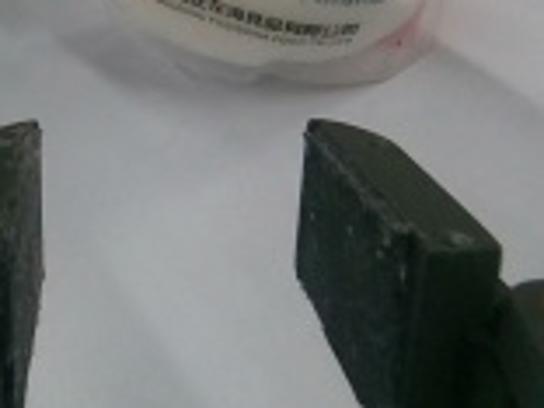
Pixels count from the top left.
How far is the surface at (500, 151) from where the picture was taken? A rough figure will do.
~0.21 m
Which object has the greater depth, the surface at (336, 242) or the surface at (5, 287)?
the surface at (336, 242)
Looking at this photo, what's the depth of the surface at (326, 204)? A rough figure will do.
~0.10 m
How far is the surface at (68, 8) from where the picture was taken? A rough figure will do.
~0.25 m
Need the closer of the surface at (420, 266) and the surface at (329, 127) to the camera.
the surface at (420, 266)
